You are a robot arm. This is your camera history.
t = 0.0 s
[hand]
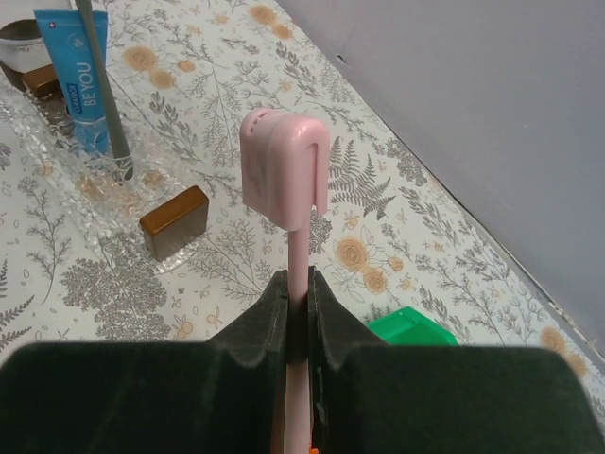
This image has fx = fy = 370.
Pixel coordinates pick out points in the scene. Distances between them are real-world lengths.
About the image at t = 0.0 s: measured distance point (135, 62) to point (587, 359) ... 27 inches
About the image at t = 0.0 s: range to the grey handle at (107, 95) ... 12 inches
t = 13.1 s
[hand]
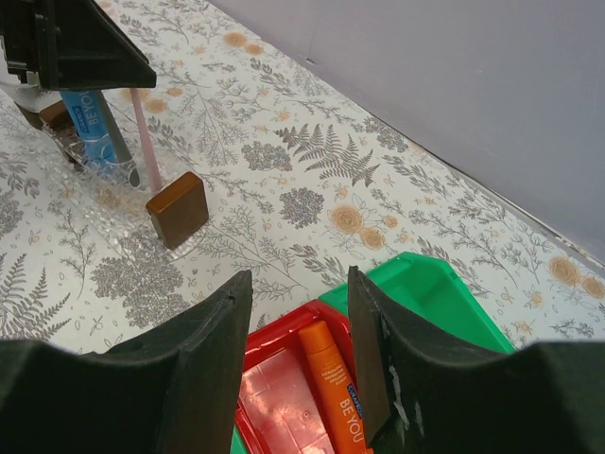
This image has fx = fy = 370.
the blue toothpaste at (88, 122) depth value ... 15 inches
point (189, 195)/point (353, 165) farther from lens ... point (353, 165)
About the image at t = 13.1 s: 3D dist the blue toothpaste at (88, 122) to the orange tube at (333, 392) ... 14 inches
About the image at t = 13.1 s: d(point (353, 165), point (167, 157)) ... 10 inches
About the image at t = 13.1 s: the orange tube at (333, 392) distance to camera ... 13 inches
